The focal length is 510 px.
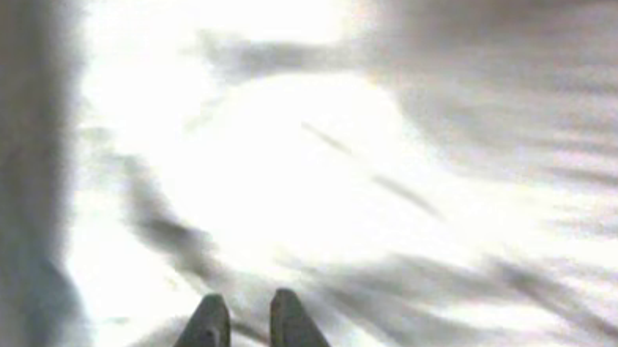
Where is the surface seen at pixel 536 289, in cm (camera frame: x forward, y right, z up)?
(18.3, 7.5, -3.8)

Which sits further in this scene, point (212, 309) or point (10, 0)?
point (10, 0)

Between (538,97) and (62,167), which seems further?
(62,167)

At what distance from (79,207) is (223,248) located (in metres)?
0.063

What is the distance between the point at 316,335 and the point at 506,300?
5.07 inches

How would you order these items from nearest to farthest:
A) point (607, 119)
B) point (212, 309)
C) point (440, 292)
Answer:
point (212, 309)
point (607, 119)
point (440, 292)

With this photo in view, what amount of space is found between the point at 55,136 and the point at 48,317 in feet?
0.269

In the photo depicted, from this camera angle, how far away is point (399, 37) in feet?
0.557

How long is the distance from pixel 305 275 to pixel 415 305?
4.0cm

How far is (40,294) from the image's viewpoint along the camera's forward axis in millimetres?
213

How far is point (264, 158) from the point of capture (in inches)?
7.30

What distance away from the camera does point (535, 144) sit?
172 millimetres

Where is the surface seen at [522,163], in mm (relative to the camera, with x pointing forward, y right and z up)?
(174, 68, 4)

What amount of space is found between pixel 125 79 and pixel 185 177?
0.143 feet

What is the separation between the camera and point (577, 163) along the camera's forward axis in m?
0.172

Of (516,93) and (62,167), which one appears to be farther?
(62,167)

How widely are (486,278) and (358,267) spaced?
4.3cm

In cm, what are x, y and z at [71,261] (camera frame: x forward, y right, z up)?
(20.7, -10.0, -3.7)

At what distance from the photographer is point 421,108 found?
0.571 ft

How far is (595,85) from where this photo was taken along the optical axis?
0.166m

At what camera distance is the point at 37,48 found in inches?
7.38

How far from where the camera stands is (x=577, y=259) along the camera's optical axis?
17.9cm

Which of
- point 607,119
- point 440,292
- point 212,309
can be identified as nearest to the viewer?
point 212,309
